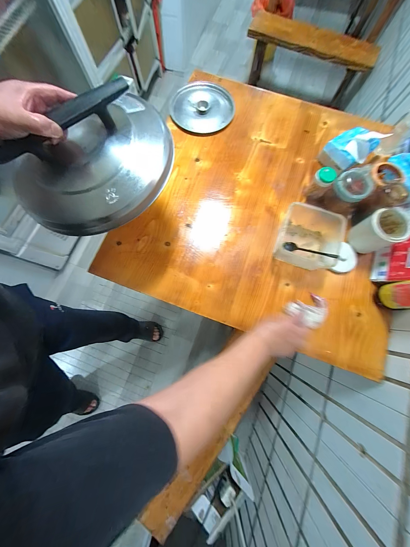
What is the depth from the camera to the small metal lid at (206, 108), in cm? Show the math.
Opposite edges: (169, 108), (234, 108)
Physical span parallel to the image plane ≈ 21.8 cm
Span in the image = 234 − 169 = 65 px
Focal length ≈ 190 px
Distance = focal length × physical span ÷ span in the image = 190 × 21.8 ÷ 65 = 63.7 cm
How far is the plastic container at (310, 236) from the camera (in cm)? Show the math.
Opposite edges: (279, 229), (341, 246)
Physical span parallel to the image plane ≈ 16.8 cm
Span in the image = √((341 − 279)² + (246 − 229)²) = 64 px
Distance = focal length × physical span ÷ span in the image = 190 × 16.8 ÷ 64 = 49.9 cm
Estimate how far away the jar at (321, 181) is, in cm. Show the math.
Opposite edges: (329, 167), (308, 198)
Physical span parallel to the image plane ≈ 10.7 cm
Span in the image = √((329 − 308)² + (198 − 167)²) = 37 px
Distance = focal length × physical span ÷ span in the image = 190 × 10.7 ÷ 37 = 54.9 cm
